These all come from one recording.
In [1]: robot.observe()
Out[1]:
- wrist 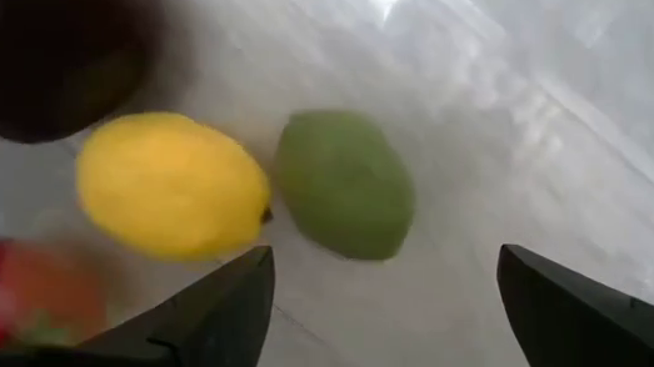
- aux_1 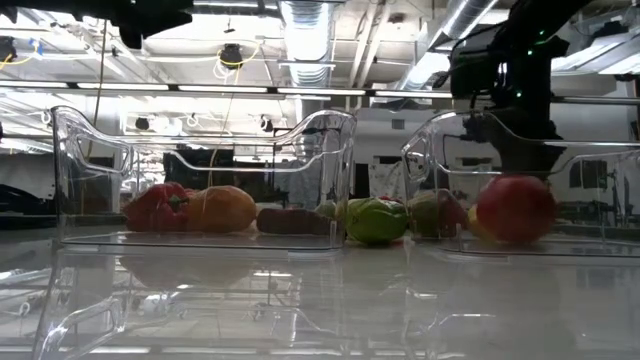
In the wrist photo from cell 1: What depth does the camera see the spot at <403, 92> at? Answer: 16.0 centimetres
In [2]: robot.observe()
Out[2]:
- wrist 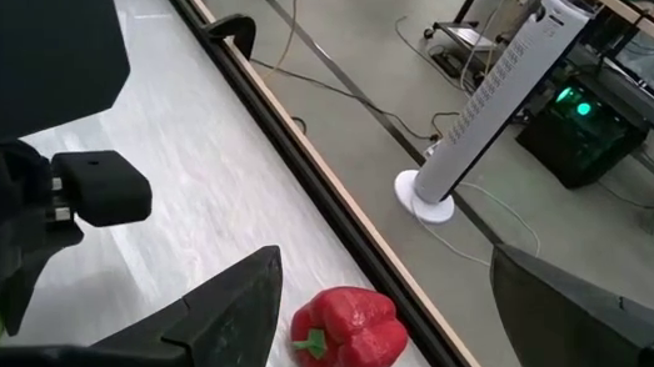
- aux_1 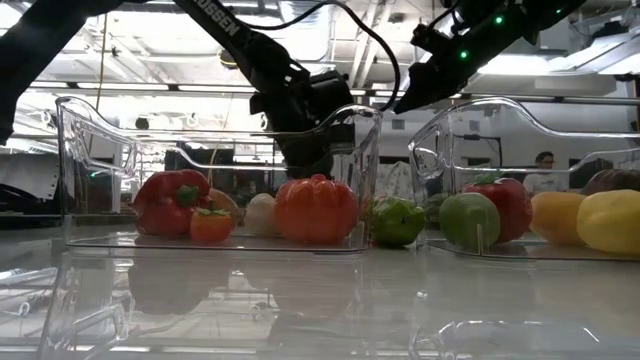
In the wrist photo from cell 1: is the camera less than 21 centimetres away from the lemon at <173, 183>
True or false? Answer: True
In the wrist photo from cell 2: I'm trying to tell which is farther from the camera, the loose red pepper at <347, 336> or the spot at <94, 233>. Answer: The spot at <94, 233>
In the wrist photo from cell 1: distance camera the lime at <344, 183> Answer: 17.0 centimetres
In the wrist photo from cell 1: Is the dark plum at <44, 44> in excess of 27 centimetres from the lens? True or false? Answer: False
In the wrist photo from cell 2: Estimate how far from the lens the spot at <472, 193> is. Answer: 212.3 centimetres
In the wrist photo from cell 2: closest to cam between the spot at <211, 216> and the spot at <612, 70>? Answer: The spot at <211, 216>
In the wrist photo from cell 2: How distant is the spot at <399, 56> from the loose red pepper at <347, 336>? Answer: 293.6 centimetres
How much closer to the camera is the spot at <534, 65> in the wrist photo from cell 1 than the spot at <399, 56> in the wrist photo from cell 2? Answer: 282.3 centimetres
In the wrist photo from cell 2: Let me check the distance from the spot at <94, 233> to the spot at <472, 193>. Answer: 203.5 centimetres
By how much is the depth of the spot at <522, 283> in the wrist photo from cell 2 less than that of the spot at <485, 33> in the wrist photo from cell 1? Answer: 6.5 centimetres
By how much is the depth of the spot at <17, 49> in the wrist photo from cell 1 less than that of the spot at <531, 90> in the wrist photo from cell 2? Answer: 124.3 centimetres
